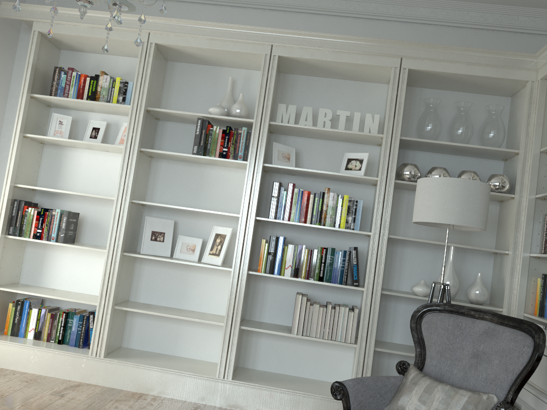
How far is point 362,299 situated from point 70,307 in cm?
241

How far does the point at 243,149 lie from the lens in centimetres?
361

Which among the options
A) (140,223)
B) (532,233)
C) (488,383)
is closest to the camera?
(488,383)

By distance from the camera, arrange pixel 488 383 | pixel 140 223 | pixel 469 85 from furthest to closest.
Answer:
1. pixel 140 223
2. pixel 469 85
3. pixel 488 383

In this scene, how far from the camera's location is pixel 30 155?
3.93 m

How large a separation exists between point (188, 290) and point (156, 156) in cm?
113

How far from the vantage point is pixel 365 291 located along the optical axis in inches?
133

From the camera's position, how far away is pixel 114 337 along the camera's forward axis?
3715 mm

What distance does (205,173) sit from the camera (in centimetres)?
395

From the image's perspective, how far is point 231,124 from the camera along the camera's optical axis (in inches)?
150

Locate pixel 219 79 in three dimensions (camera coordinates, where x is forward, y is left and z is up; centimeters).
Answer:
(401, 46, 106)

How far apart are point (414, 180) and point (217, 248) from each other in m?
1.58

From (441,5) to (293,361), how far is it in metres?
3.10

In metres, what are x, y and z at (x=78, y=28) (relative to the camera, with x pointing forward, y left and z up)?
(3.76, 1.55, 1.40)

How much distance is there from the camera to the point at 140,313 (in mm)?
3901

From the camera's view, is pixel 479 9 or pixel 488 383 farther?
pixel 479 9

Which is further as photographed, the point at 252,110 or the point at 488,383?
the point at 252,110

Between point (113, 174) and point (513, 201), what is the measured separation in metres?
3.17

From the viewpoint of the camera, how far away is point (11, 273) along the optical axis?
3.89 m

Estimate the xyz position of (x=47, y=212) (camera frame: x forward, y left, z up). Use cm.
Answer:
(375, 179, -6)

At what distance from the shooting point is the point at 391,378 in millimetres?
2557

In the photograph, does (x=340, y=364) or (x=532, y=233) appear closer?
(x=532, y=233)

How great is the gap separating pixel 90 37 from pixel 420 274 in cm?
322
